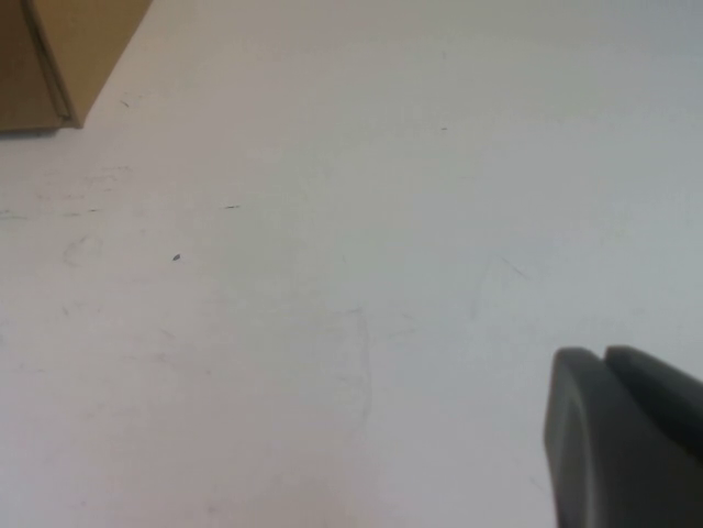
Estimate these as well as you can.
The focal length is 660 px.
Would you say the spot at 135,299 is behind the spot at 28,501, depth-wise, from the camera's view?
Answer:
Yep
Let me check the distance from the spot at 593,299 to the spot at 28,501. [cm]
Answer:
Best guess: 24.7cm.
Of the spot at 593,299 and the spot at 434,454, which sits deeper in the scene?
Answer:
The spot at 593,299 lies farther out.
